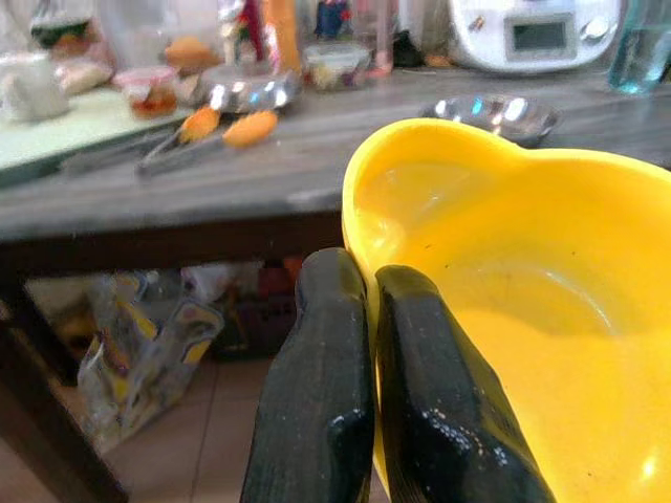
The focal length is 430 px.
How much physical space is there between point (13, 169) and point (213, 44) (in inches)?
22.14

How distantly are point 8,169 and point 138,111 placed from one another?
0.180 meters

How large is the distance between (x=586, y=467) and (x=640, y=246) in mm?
70

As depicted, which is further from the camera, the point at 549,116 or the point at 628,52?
the point at 628,52

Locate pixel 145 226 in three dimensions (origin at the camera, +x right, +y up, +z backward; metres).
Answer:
(-0.189, 0.022, -0.414)

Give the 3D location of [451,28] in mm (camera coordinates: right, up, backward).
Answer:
(212, 418, -803)

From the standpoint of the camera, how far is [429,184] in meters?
0.139

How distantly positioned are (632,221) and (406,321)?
0.105 metres

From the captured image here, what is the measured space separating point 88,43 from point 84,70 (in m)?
0.090

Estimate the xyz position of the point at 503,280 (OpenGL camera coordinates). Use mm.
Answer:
(57, -11, -148)

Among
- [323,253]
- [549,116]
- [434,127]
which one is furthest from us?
[549,116]

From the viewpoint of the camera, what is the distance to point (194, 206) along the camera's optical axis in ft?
1.345

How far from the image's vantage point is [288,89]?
2.131 ft

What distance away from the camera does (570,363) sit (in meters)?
0.137

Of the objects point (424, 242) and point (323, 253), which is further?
point (424, 242)

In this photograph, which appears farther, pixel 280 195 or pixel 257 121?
pixel 257 121

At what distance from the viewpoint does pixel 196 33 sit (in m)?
0.965

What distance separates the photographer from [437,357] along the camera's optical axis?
63 millimetres

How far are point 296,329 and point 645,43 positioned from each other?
77.1cm

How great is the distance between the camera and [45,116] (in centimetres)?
64.4

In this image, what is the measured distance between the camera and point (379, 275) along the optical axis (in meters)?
0.092

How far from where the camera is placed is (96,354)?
1061 mm

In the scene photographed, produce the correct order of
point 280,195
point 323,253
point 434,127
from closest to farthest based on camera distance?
point 323,253, point 434,127, point 280,195
